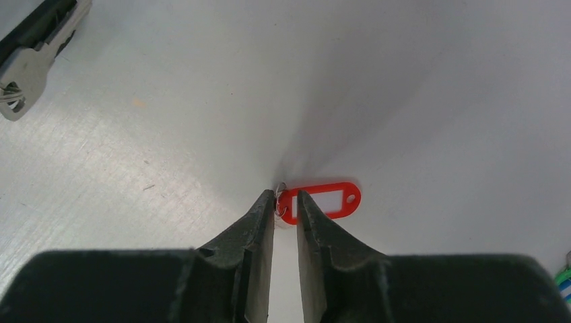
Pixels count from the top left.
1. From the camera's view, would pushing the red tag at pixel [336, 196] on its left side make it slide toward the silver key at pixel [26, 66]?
no
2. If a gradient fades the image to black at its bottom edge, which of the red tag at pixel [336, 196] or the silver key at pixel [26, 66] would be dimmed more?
the red tag
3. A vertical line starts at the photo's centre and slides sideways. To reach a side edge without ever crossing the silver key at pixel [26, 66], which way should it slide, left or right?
right
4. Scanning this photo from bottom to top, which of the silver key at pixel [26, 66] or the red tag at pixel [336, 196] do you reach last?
the silver key
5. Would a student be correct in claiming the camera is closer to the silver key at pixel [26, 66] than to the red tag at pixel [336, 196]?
yes
